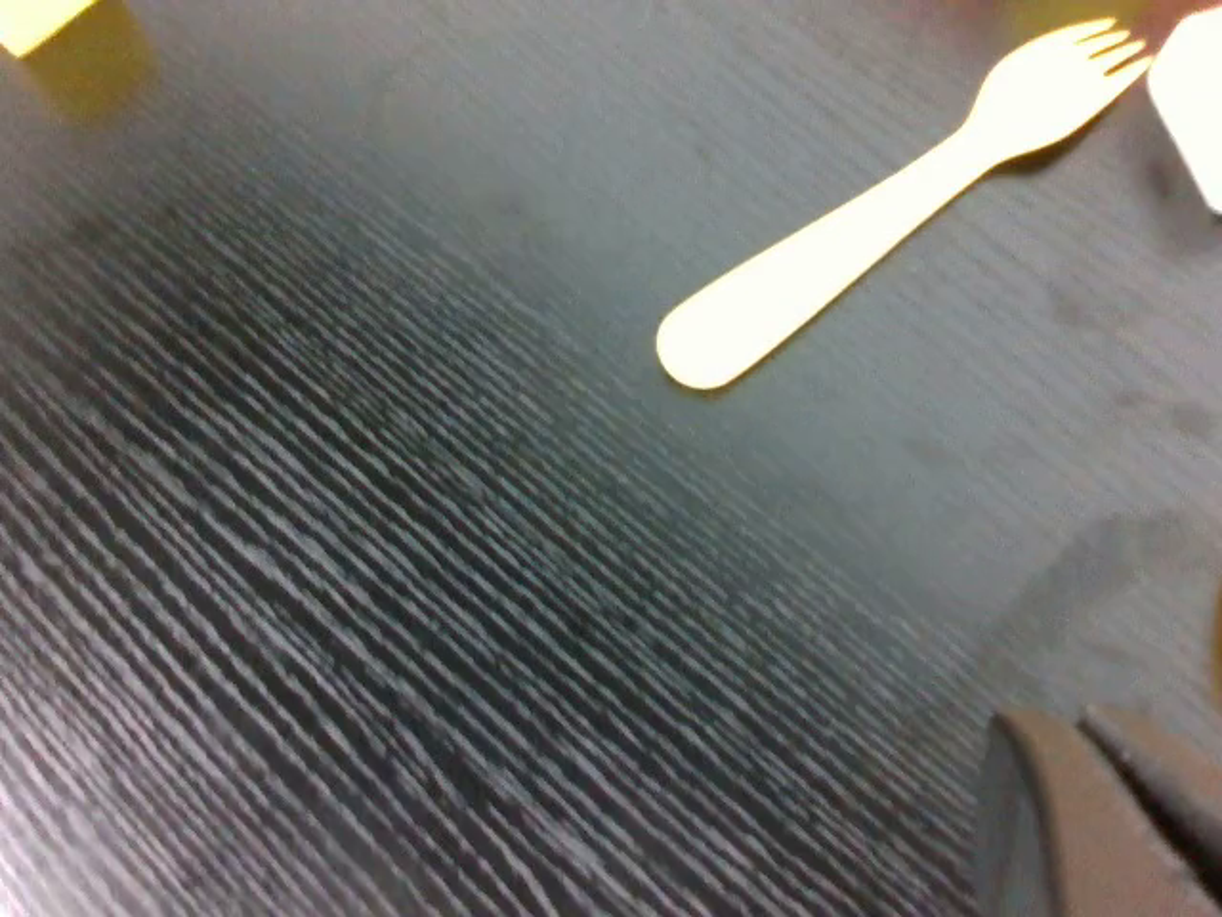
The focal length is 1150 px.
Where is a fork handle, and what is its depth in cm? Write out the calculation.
Position in the image: (718, 333)
Endpoints: (666, 370), (983, 144)
Apparent size = √((983 − 666)² + (370 − 144)²) = 389 px
Actual size ≈ 11.1 cm
Distance = focal length × actual size ÷ apparent size = 1150 × 11.1 ÷ 389 = 32.8 cm
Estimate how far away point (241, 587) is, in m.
0.284
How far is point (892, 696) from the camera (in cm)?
27.6
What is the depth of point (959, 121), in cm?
32.7
